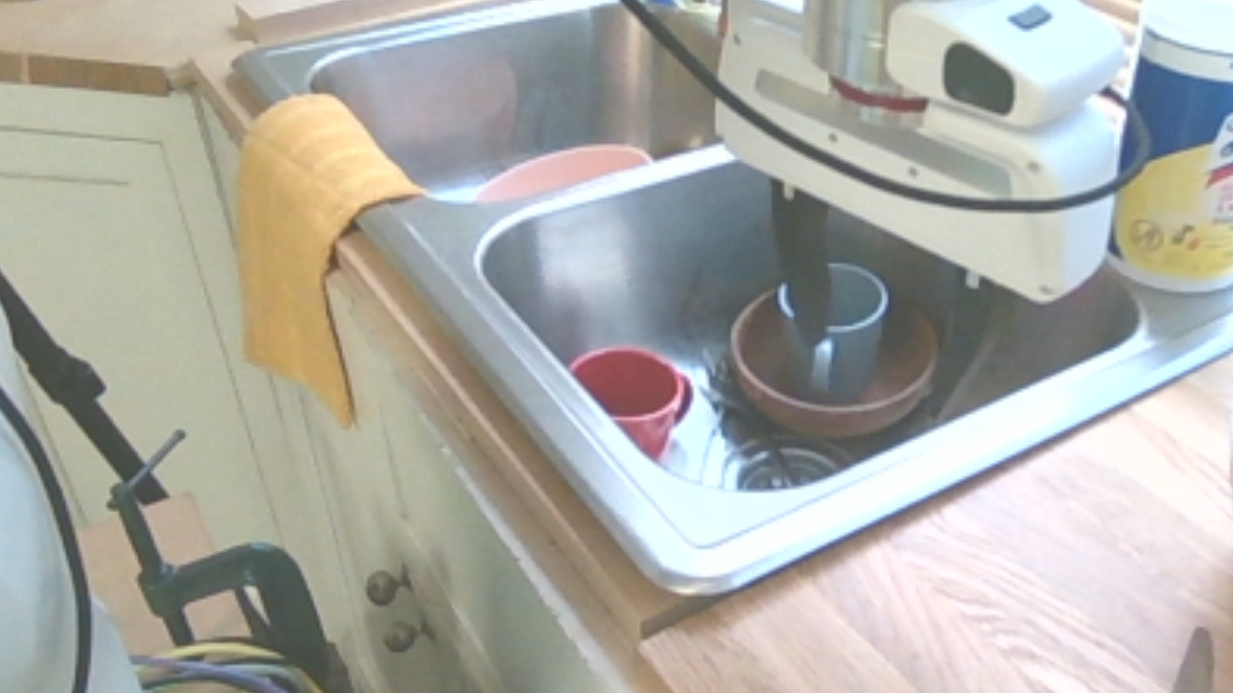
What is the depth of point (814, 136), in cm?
53.4
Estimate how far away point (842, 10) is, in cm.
45.8
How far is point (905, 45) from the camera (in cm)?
45.0
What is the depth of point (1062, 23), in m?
0.45
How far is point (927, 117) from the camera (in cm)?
48.6
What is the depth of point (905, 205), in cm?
51.4
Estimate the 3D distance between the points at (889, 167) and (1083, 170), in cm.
9.1
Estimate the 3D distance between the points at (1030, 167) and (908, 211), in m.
0.07
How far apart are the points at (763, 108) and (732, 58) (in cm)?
2.6
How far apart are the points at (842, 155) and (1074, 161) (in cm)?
11.5
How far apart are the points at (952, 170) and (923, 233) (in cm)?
3.4
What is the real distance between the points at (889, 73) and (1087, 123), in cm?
7.5
